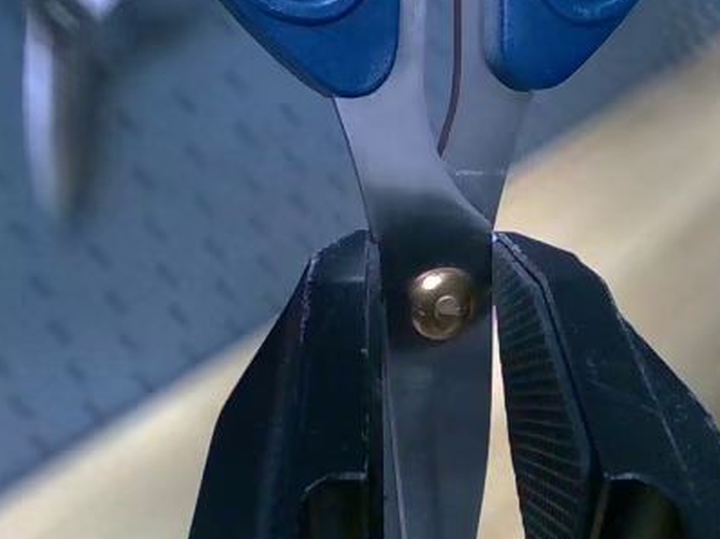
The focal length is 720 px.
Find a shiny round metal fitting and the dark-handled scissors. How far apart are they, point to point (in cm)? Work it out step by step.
Shiny round metal fitting: at (444, 293), depth ≈ 10.1 cm
Dark-handled scissors: at (351, 442), depth ≈ 6.2 cm
Gap in the image plane ≈ 1.4 cm
Depth gap = 10.1 − 6.2 = 3.9 cm
Straight-line distance = √(gap in the image plane² + depth gap²) = √(1.4² + 3.9²) = 4.1 cm
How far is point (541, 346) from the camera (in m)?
0.074
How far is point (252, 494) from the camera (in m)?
0.060
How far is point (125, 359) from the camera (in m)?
0.325
